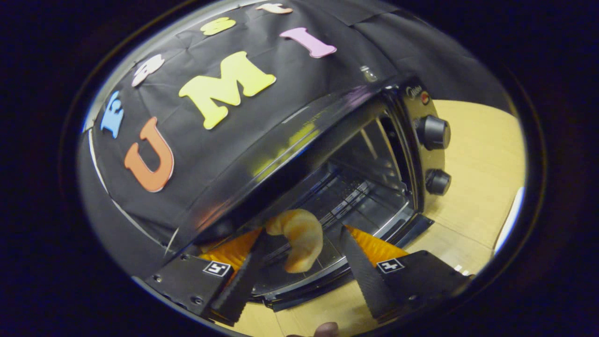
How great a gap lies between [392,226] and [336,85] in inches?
25.70

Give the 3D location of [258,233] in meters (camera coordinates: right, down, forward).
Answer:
(-0.040, 0.069, 0.132)

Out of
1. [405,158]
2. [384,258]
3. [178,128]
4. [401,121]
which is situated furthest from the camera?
[178,128]

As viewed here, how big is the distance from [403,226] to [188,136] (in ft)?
2.229

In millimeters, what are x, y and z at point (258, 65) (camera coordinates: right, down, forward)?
(-173, -501, 462)

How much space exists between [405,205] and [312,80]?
61.4 cm

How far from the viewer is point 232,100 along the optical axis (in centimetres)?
47.4

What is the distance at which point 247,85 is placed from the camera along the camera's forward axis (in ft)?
1.560

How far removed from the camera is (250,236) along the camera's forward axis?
4.84 inches

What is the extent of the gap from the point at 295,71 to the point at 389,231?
677mm

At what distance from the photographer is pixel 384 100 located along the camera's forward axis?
87 millimetres

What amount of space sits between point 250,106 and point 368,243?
57.7cm

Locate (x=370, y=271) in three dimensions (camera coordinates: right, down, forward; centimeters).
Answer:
(4.2, 6.8, 6.4)

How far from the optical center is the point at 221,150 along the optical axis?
1.631ft

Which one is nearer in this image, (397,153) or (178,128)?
(397,153)

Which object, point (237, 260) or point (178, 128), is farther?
point (178, 128)

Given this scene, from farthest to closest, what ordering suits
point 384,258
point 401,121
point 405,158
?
point 405,158 → point 401,121 → point 384,258

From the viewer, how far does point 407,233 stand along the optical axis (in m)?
0.147

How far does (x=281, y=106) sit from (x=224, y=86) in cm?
25.9

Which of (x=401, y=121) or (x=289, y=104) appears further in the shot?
(x=289, y=104)

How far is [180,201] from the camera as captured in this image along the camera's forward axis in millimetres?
459

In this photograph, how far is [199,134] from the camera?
1.507ft

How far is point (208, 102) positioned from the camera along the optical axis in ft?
1.467
